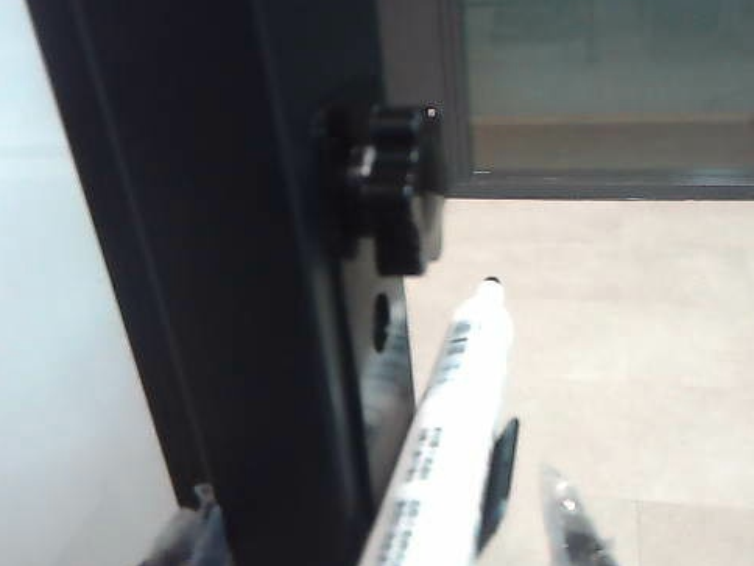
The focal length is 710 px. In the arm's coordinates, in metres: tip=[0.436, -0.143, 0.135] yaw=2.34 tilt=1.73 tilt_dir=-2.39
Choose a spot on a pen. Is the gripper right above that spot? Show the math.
Pen: at (440, 465)
Where the gripper would land: (391, 558)
Error right in the image ≈ 0.005 m
Error up in the image ≈ 0.018 m
Image right, in the arm's axes = (cos(yaw), sin(yaw)) = (cos(2.34), sin(2.34)) = (-0.696, 0.718)
Image up, in the arm's axes = (-sin(yaw), cos(yaw)) = (-0.718, -0.696)
Move = error right * image right + error up * image up = 0.005 * (-0.696, 0.718) + 0.018 * (-0.718, -0.696) = (-0.016, -0.009) m
Goal = tip + move = (0.436, -0.143) + (-0.016, -0.009) = (0.420, -0.152) m
Distance to move = sqrt((-0.016)^2 + (-0.009)^2) = 0.018 m
Lined up (within 0.02 m)? 0.018 < 0.02, so yes
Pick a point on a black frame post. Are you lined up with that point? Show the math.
Black frame post: at (211, 222)
Where the gripper would land: (391, 558)
Error right in the image ≈ -0.018 m
Error up in the image ≈ 0.004 m
Image right, in the arm's axes = (cos(yaw), sin(yaw)) = (cos(2.34), sin(2.34)) = (-0.696, 0.718)
Image up, in the arm's axes = (-sin(yaw), cos(yaw)) = (-0.718, -0.696)
Move = error right * image right + error up * image up = -0.018 * (-0.696, 0.718) + 0.004 * (-0.718, -0.696) = (0.010, -0.016) m
Goal = tip + move = (0.436, -0.143) + (0.010, -0.016) = (0.446, -0.159) m
Distance to move = sqrt(0.010^2 + (-0.016)^2) = 0.019 m
Lined up (within 0.02 m)? 0.019 < 0.02, so yes
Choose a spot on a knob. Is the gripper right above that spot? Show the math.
Knob: at (387, 181)
Where the gripper would land: (391, 558)
Error right in the image ≈ 0.002 m
Error up in the image ≈ 0.012 m
Image right, in the arm's axes = (cos(yaw), sin(yaw)) = (cos(2.34), sin(2.34)) = (-0.696, 0.718)
Image up, in the arm's axes = (-sin(yaw), cos(yaw)) = (-0.718, -0.696)
Move = error right * image right + error up * image up = 0.002 * (-0.696, 0.718) + 0.012 * (-0.718, -0.696) = (-0.010, -0.007) m
Goal = tip + move = (0.436, -0.143) + (-0.010, -0.007) = (0.426, -0.150) m
Distance to move = sqrt((-0.010)^2 + (-0.007)^2) = 0.012 m
Lined up (within 0.02 m)? 0.012 < 0.02, so yes
